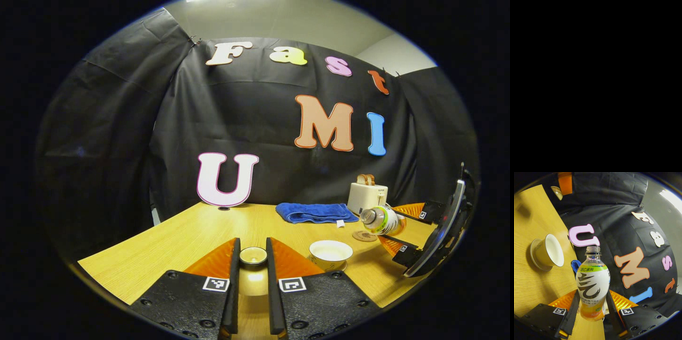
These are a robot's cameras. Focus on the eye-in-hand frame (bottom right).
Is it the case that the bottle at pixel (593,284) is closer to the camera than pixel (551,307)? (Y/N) N
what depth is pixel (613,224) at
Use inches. About 31.1 in
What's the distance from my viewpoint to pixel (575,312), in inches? About 2.8 in
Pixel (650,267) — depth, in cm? About 66.8 cm
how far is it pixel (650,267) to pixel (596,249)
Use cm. About 82.3 cm
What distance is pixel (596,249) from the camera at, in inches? About 4.7 in
